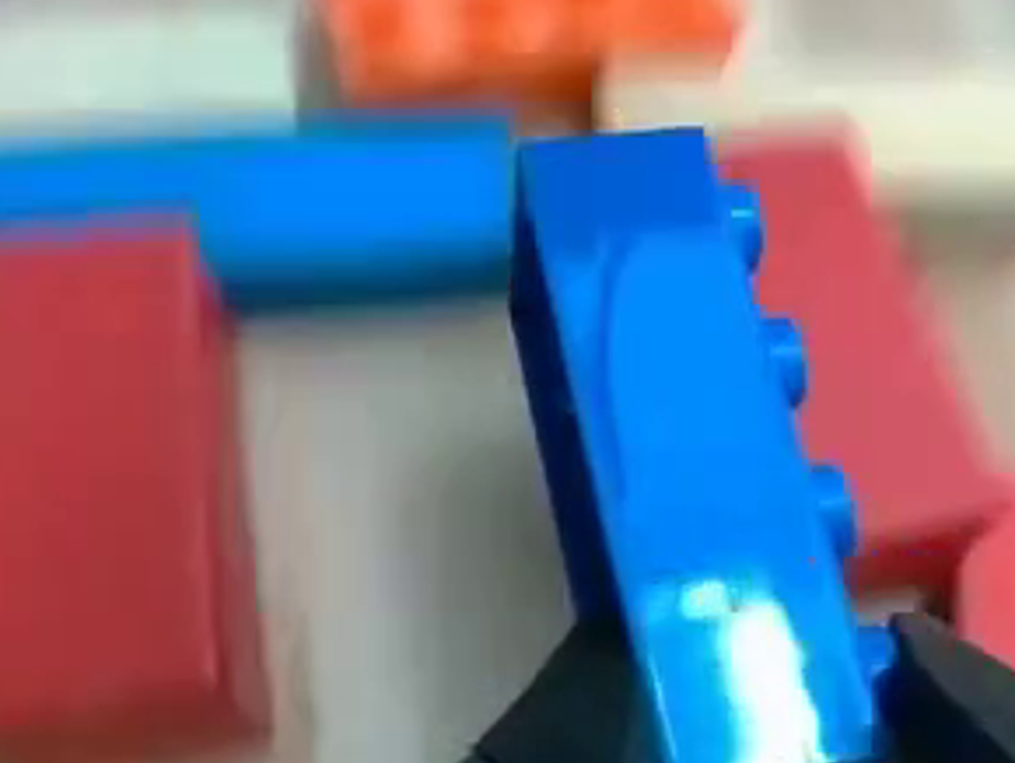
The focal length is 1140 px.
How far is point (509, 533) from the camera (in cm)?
15.9
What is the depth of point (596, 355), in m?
0.105
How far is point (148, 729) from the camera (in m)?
0.124
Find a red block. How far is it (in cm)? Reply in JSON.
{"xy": [92, 593], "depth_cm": 11.8}
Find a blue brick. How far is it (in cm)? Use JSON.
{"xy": [698, 512], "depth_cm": 9.9}
